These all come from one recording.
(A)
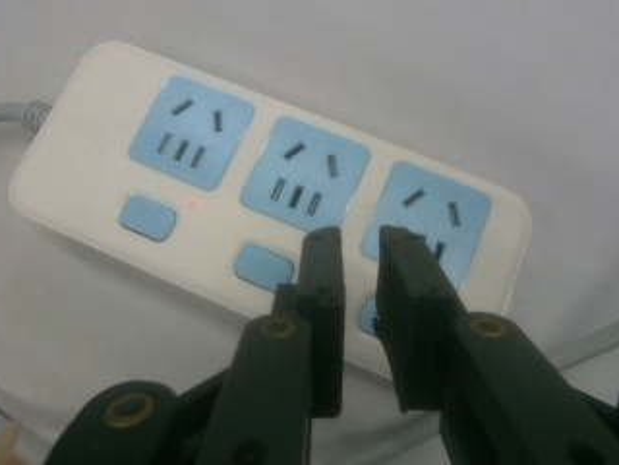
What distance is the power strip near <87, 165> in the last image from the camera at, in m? 0.141 m
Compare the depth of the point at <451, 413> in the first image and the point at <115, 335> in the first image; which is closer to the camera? The point at <451, 413> in the first image
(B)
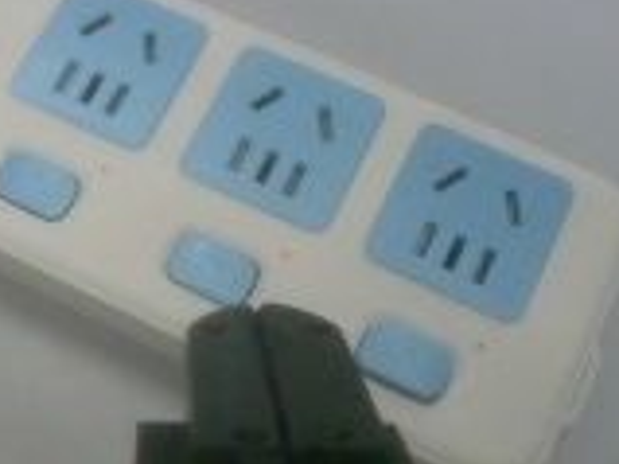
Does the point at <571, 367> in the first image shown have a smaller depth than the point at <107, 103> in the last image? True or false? True
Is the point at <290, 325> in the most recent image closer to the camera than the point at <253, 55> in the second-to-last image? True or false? True
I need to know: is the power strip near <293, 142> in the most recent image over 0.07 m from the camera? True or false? True
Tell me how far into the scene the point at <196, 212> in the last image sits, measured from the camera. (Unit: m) 0.173 m
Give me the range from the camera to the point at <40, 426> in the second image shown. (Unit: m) 0.183 m
